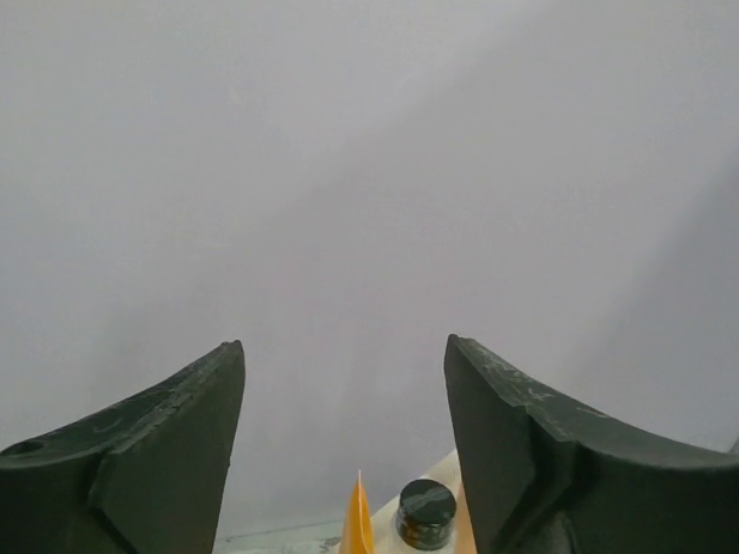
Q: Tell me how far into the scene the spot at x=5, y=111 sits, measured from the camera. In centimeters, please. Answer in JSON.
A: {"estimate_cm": 33.8}
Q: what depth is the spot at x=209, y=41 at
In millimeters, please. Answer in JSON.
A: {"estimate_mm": 351}
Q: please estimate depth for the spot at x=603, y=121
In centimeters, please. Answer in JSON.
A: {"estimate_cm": 46.0}
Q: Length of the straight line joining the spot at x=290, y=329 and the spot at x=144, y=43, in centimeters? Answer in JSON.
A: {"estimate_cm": 26.1}
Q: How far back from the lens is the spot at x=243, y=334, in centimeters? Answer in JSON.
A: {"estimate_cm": 47.0}
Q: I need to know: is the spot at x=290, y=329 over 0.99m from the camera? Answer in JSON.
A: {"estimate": false}
